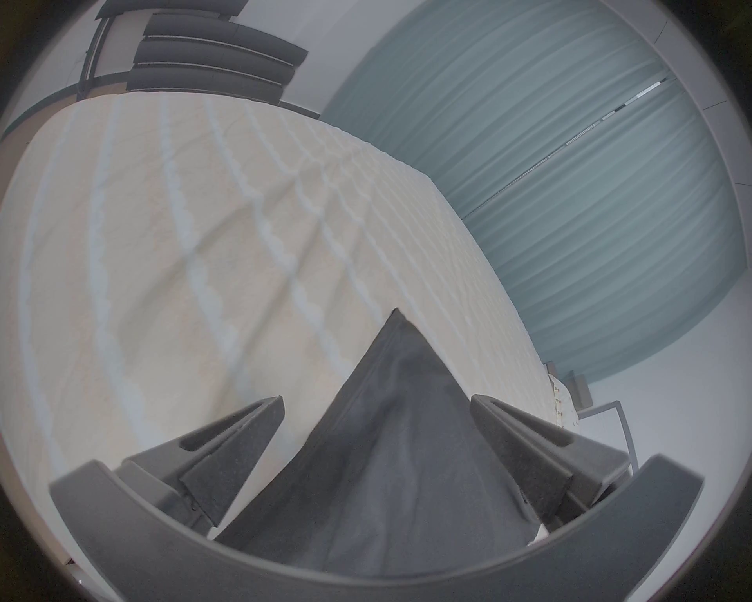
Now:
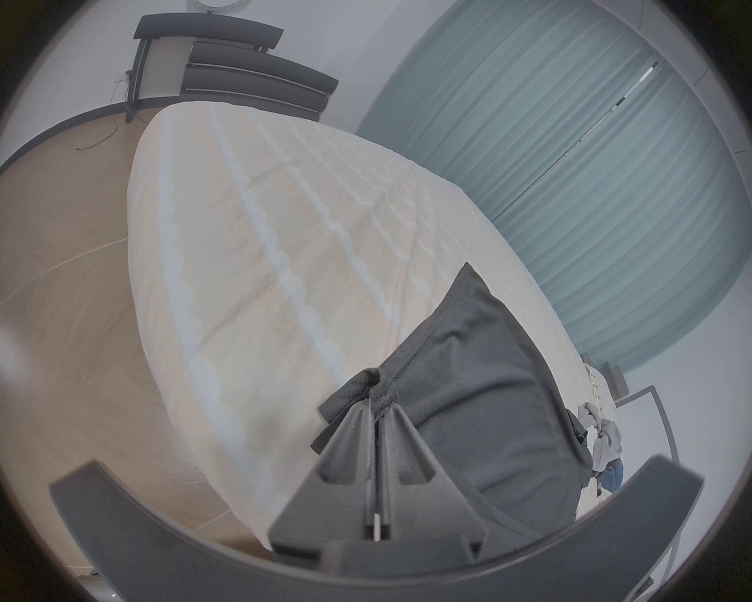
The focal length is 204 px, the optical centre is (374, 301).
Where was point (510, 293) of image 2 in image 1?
[469, 328]
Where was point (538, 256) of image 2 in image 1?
[514, 257]
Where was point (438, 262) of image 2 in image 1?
[328, 326]
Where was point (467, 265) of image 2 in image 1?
[397, 313]
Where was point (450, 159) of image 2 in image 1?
[424, 144]
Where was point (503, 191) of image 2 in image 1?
[480, 184]
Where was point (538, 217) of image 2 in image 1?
[516, 216]
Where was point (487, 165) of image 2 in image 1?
[465, 154]
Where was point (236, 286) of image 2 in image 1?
out of view
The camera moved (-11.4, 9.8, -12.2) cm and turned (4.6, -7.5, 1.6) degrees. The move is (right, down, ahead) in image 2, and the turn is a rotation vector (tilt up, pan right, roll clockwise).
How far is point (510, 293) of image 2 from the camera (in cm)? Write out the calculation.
Same point in image 1: (469, 328)
Lens distortion: too large to triangulate
Depth ≈ 47.1 cm
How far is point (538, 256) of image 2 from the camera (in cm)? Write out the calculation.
Same point in image 1: (514, 257)
Lens distortion: too large to triangulate
Depth ≈ 120.7 cm
